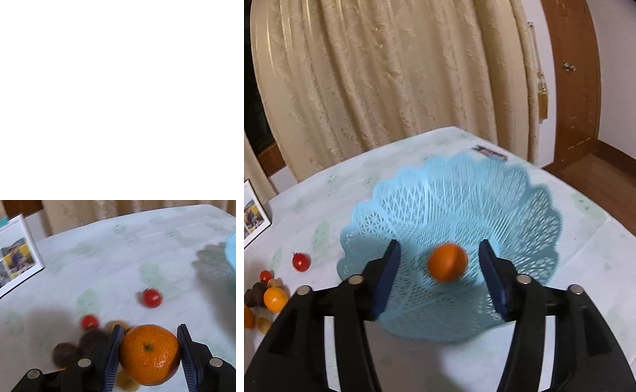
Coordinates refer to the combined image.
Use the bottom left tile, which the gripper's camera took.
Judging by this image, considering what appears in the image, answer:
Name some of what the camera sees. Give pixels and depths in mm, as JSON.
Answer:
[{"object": "large orange", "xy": [150, 355], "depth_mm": 91}]

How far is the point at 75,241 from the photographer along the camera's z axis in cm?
44.1

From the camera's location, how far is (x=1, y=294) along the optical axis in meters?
0.344

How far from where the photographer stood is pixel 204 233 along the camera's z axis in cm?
38.5

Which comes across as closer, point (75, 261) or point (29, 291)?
point (29, 291)

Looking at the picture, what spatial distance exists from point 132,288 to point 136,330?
0.193 meters

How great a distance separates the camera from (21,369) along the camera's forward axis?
219 millimetres

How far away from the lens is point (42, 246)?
16.96 inches

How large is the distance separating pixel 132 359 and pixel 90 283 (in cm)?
24.2

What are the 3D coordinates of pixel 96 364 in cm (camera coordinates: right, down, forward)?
(-1.2, 3.5, 8.5)

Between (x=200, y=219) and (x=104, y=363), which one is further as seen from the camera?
(x=200, y=219)

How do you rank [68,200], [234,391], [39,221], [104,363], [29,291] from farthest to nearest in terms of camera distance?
[39,221], [68,200], [29,291], [104,363], [234,391]

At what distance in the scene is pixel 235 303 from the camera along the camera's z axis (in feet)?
0.755

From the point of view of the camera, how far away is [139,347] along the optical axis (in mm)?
95

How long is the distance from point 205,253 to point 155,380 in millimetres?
322

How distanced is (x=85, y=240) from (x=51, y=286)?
172 millimetres

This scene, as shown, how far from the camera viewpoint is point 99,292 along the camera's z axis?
0.986 ft

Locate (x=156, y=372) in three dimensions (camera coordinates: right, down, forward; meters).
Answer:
(0.019, 0.042, 0.089)
